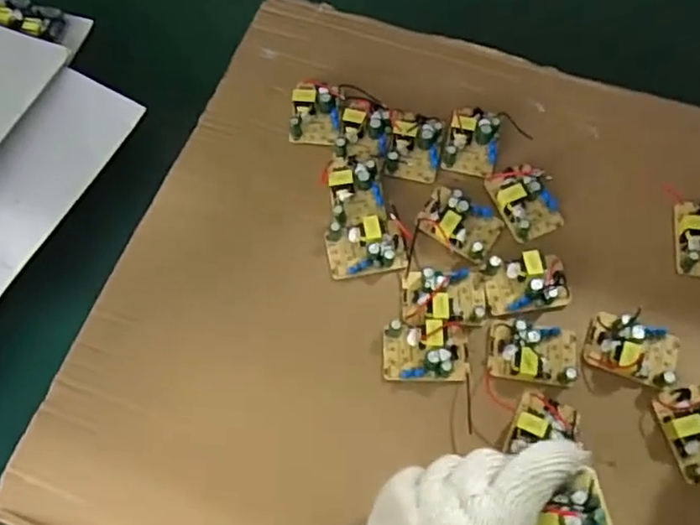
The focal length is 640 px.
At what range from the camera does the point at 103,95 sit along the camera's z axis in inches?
20.83

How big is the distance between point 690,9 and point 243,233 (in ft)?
1.825

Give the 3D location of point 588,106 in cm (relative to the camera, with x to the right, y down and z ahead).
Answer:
(16.5, -10.8, 44.0)

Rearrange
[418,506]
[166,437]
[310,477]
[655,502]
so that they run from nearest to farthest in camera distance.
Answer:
[418,506]
[655,502]
[166,437]
[310,477]

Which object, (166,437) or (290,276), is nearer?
(166,437)

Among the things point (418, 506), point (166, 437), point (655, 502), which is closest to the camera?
point (418, 506)

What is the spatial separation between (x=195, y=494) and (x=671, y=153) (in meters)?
0.393

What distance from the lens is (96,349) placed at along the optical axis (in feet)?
1.287

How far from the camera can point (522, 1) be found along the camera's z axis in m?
0.779

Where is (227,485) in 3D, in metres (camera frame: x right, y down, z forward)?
(-0.079, 0.144, 0.410)

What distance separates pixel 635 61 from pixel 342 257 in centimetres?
50.3

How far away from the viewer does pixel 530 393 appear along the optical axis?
379 mm

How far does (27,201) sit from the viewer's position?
49.0 centimetres

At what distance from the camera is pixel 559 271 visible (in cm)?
40.5

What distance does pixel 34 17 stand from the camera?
0.561 metres

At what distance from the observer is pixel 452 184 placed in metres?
0.432

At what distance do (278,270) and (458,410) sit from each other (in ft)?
0.560

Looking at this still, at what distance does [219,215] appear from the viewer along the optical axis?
0.448 metres

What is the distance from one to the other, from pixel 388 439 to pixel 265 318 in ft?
0.420

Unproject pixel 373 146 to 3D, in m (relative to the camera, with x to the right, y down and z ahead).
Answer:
(0.017, -0.081, 0.444)

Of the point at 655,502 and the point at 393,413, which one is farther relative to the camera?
the point at 393,413

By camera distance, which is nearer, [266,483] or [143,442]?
[143,442]

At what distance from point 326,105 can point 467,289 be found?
0.532 ft
